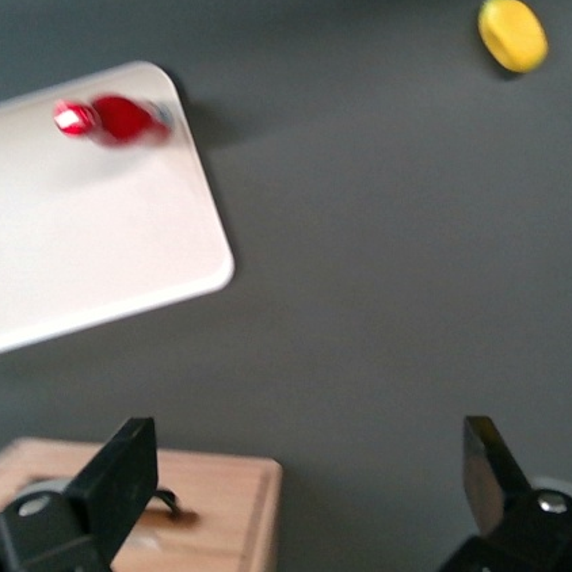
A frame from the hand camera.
Input: Which direction, left or right, aligns the end effector with the bottle located at (115, 119)?
Output: Left
Input: What is the remaining forward travel for the fingers to reach the bottle located at (115, 119)? (in cm)
Output: 31.4 centimeters
Input: In camera terms, does the TCP go up or down to point at the bottle located at (115, 119)?
Output: Up
